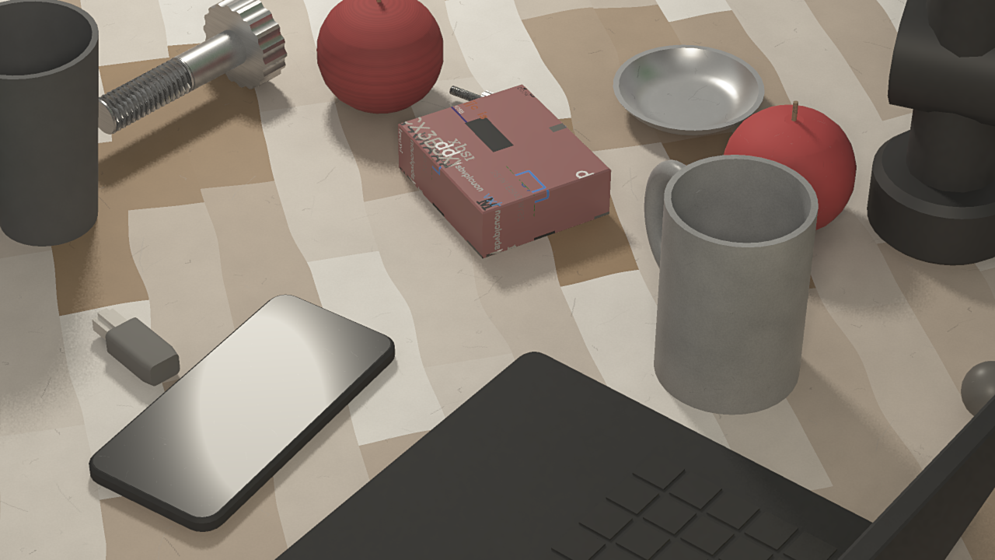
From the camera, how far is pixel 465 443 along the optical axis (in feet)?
3.415

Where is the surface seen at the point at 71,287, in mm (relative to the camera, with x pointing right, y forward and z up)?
(-201, 1141, -3)

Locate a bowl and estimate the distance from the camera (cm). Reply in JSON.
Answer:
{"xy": [688, 89], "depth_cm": 126.6}

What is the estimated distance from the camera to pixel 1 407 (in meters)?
1.075

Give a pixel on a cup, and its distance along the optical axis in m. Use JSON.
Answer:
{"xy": [48, 121], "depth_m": 1.113}

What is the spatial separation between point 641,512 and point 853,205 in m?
0.257

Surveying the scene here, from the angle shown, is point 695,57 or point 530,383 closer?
point 530,383

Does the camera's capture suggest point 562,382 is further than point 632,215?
No

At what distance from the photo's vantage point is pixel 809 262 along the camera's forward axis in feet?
3.431

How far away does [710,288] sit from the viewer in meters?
1.033

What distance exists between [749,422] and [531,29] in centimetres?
33.1

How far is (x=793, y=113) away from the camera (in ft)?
3.757

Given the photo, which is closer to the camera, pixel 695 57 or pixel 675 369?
pixel 675 369

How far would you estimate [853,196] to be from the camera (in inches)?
47.28

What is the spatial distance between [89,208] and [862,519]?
40.7cm

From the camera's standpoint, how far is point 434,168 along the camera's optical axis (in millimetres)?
1176

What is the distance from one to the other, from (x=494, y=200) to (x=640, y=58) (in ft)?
0.533

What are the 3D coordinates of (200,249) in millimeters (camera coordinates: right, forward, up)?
(-143, 1164, 15)

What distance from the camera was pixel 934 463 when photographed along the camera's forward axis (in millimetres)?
767
